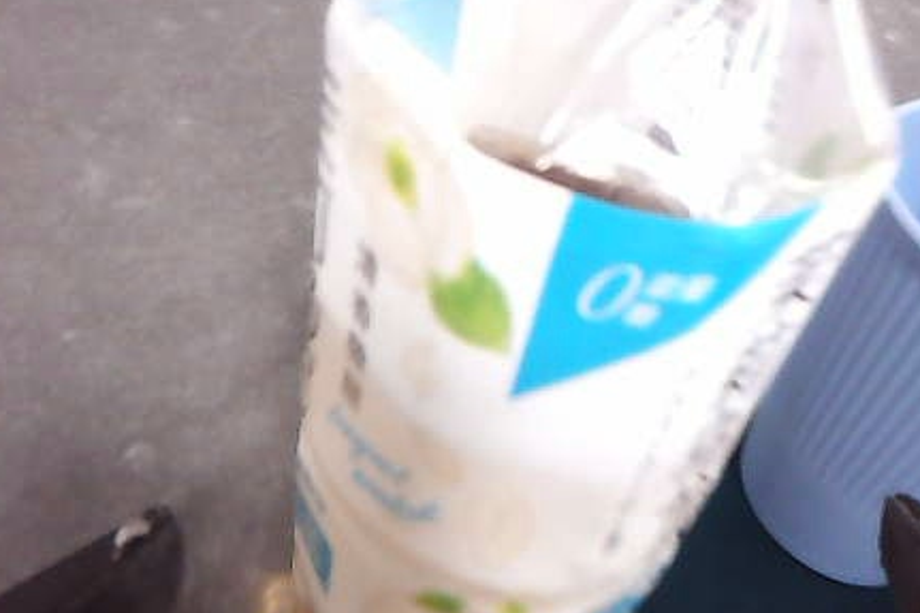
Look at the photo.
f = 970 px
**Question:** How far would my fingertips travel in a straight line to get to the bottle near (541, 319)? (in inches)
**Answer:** 1.5 in

